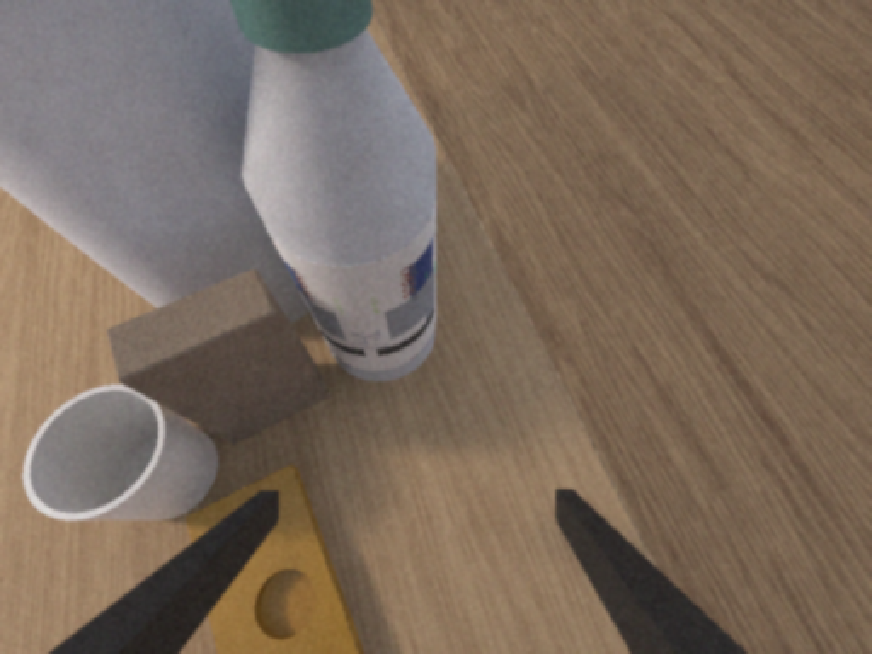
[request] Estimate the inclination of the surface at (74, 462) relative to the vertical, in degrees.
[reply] 3
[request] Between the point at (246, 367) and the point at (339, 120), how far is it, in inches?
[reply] 3.9
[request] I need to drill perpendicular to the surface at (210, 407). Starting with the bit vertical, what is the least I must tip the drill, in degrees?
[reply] 90
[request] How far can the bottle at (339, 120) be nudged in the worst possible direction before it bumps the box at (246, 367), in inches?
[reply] 0.4
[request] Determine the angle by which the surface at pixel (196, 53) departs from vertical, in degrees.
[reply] 1
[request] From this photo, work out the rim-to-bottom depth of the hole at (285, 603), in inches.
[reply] 0.3
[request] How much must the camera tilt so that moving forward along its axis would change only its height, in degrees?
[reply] 27
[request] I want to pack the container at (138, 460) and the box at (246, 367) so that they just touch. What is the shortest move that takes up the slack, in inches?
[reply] 0.2
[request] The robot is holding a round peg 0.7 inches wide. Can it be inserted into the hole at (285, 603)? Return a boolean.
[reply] True
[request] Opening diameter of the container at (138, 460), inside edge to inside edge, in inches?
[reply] 1.7
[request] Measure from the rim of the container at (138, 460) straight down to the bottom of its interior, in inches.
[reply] 1.9
